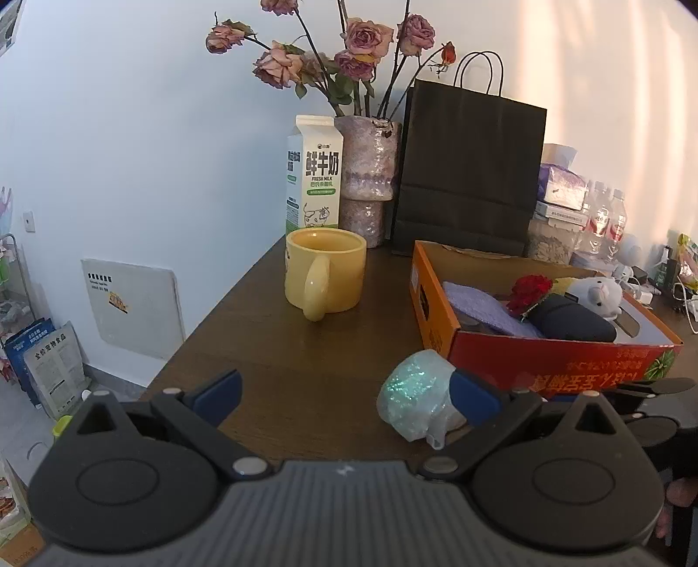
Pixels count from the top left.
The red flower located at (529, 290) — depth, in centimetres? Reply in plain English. Measured from the camera, the red flower located at (529, 290) is 32.0 centimetres away.
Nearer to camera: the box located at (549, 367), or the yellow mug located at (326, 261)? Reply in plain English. In the depth comparison of the box located at (549, 367) and the yellow mug located at (326, 261), the closer one is the box.
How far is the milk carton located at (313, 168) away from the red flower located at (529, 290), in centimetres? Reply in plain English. The vector from the milk carton located at (313, 168) to the red flower located at (529, 290) has a length of 36.6 centimetres.
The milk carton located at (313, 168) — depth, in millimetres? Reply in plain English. The milk carton located at (313, 168) is at a depth of 495 millimetres.
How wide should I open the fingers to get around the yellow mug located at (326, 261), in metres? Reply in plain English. For the yellow mug located at (326, 261), the width is 0.092 metres.
